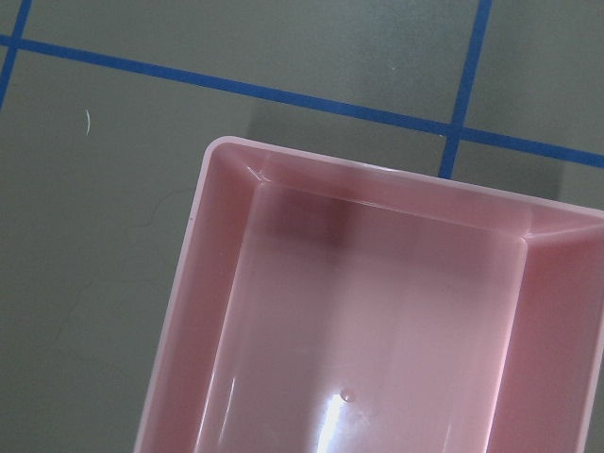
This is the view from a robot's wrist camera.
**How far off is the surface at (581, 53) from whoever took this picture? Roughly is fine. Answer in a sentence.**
It's roughly 0.35 m from the lens.

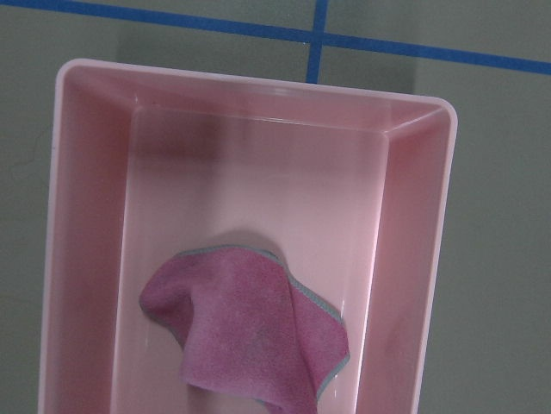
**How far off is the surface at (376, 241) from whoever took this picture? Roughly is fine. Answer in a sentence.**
It's roughly 0.35 m from the lens.

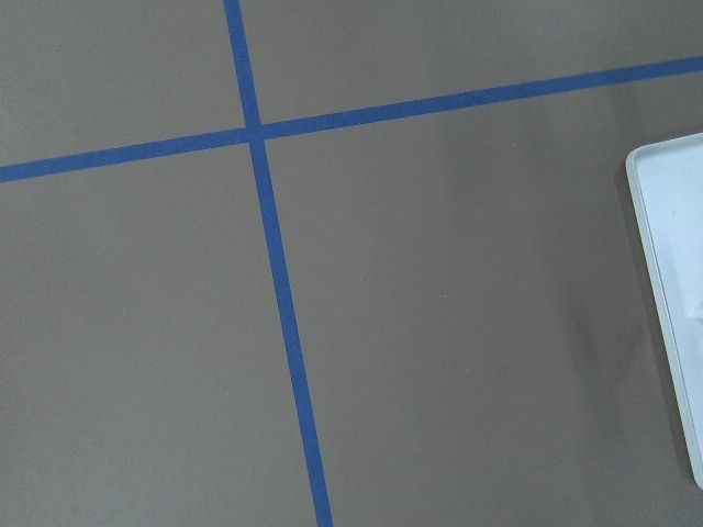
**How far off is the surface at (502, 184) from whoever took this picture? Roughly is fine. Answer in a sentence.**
It's roughly 0.34 m from the lens.

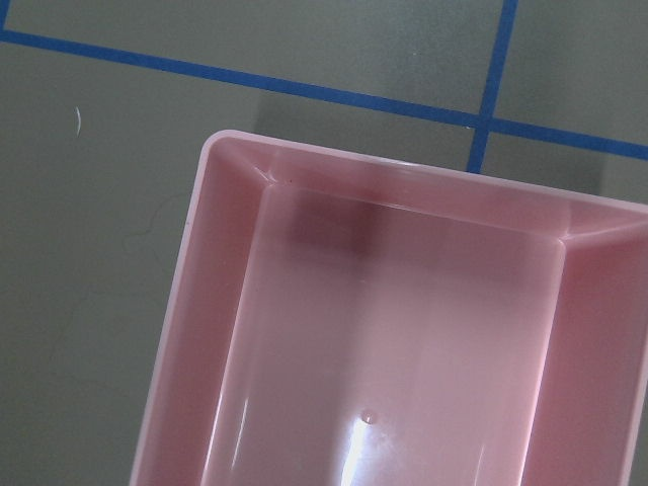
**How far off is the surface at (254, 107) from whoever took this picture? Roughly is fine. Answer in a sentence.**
It's roughly 0.36 m from the lens.

